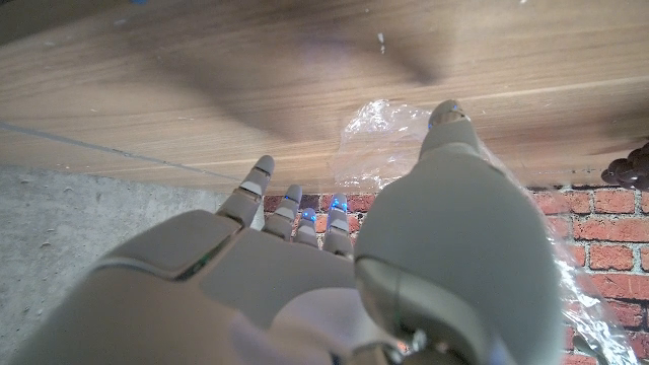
### How far is the surface at [575, 16] to the surface at [535, 155], in centimetres? Digits only.
28.7

### The surface at [502, 35] and the surface at [535, 155]: which of them is farther from the lens?
surface at [535, 155]

### How far back from the lens is the surface at [199, 112], in centimetres? Digits only.
16.8

### What is the Euclidean distance between the surface at [224, 38] and the surface at [430, 57], in centimetres? Digits only.
9.7

### What's the depth to the surface at [145, 19], in centimetres? Digits only.
8.9

